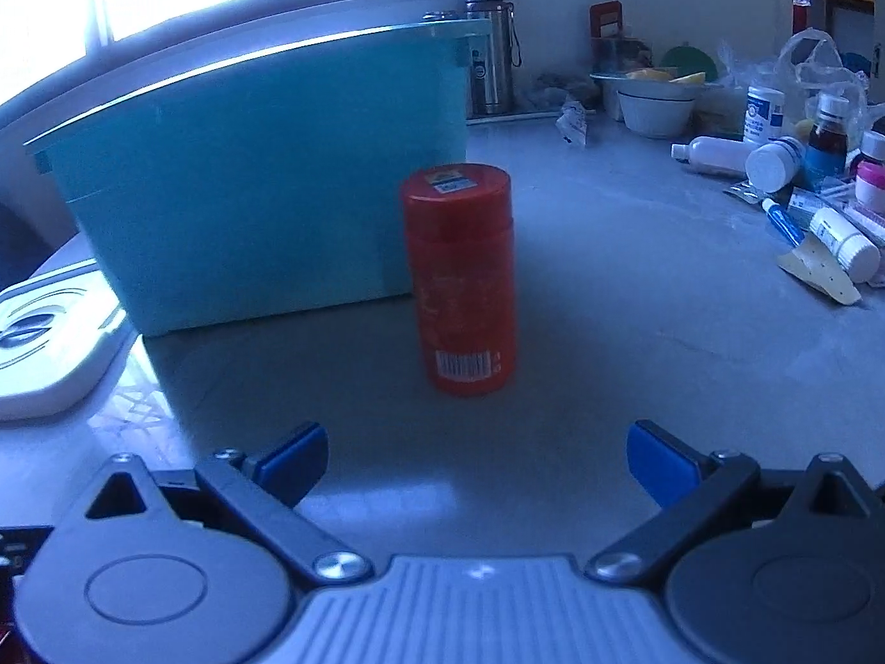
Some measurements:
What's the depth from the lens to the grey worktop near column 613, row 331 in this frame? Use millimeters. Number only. 275
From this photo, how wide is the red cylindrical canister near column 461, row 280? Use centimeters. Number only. 4.5
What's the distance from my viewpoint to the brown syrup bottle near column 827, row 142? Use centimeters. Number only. 36.3
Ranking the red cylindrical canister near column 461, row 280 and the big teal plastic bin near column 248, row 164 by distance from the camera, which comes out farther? big teal plastic bin
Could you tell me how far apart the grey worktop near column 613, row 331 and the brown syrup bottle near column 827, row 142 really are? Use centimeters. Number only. 33.9
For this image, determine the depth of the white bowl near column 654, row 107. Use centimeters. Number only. 56.9
